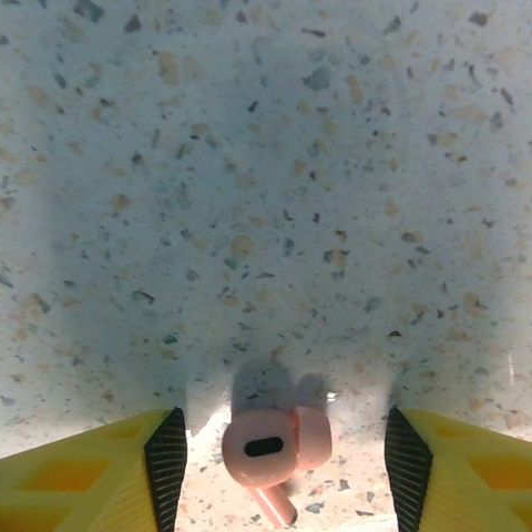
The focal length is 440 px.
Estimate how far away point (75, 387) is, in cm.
9.6
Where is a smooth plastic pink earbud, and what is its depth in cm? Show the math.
Location: (268, 442)
Edges: (251, 492), (297, 406)
Size in the image = sqrt((297 - 251)**2 + (492 - 406)**2) = 98 px
Actual size ~ 1.9 cm
Distance = focal length * actual size / size in the image = 440 * 1.9 / 98 = 8.5 cm
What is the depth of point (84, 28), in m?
0.073
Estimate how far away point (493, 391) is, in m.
0.092
